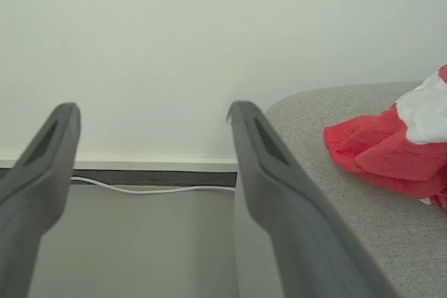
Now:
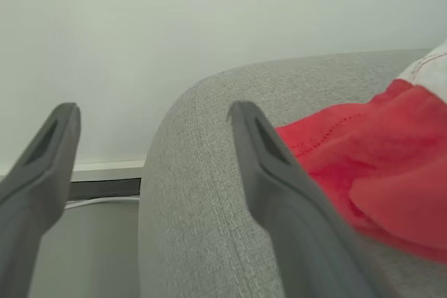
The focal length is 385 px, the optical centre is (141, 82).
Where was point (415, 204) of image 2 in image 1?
[378, 153]
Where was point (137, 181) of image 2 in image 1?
[234, 175]
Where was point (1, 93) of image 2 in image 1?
[135, 101]
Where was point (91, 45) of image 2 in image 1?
[203, 70]
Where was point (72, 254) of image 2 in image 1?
[179, 225]
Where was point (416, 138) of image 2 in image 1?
[388, 127]
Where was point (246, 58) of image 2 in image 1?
[323, 83]
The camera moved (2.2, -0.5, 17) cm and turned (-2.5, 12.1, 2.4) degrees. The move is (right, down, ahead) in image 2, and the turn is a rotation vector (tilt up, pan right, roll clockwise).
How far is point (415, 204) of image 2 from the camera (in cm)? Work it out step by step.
In image 1: (378, 153)
Lens distortion: too large to triangulate
Estimated depth ≈ 10.7 cm
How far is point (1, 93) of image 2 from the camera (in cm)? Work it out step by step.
In image 1: (135, 101)
Lens distortion: small
Corrected for the turn = (135, 101) rotated by (2.5, -12.1, -2.4) degrees = (53, 86)
Parallax in x = 53 - 1 = 52 px
Pixels from centre = 53 - 141 = -88 px
Depth = (focal length × move right - pixels from centre × move ahead) / parallax = (385 × 2.2 - (-88) × 17) / 52 = (847 - (-1496)) / 52 = 2343 / 52 = 45.1 cm
